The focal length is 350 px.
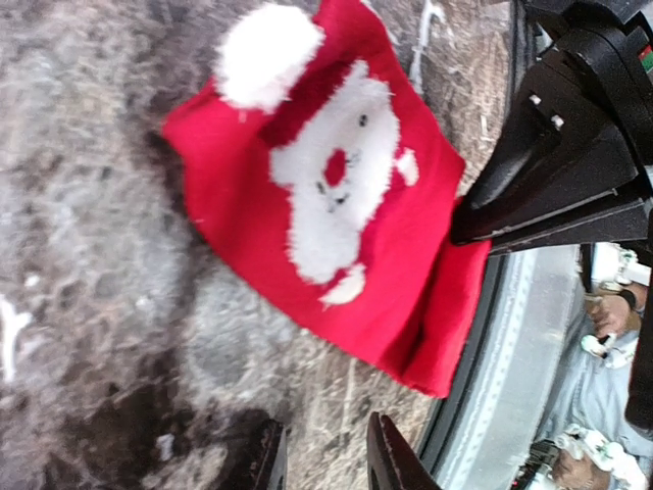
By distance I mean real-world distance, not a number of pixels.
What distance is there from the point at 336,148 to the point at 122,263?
0.201 ft

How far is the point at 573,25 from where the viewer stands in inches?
2.64

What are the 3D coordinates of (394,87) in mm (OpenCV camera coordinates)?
(25, -52, 104)

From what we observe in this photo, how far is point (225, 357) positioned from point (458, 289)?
0.085 metres

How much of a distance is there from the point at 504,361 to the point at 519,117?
7.70 inches

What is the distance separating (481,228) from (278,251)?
78 mm

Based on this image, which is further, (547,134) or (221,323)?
(547,134)

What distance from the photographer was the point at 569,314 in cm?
70.0

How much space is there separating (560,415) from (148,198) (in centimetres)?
100.1

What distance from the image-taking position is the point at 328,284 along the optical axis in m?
0.094

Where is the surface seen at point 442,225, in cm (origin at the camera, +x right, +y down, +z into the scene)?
(4.6, -0.8, 12.4)

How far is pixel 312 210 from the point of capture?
0.089m

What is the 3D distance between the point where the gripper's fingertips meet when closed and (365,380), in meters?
0.036

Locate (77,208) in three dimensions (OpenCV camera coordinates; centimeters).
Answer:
(-4.7, -0.7, 5.7)

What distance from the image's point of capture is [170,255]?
72 mm

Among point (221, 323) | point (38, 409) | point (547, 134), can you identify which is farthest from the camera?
point (547, 134)

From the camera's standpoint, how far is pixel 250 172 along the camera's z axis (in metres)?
0.076

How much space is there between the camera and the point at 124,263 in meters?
0.065

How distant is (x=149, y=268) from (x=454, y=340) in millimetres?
101

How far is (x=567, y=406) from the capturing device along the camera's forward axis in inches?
26.50

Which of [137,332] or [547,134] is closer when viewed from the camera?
[137,332]

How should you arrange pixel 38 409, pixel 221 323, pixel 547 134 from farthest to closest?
pixel 547 134 → pixel 221 323 → pixel 38 409

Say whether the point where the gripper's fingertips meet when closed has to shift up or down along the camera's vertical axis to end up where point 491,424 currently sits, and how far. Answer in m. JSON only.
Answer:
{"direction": "down", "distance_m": 0.097}

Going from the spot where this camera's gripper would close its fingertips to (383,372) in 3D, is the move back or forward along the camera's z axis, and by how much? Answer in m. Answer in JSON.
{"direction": "forward", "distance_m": 0.039}

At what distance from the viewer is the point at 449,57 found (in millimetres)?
148

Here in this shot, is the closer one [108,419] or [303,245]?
[108,419]

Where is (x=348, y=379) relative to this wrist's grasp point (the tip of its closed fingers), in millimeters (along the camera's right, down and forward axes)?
(8, -6, 25)
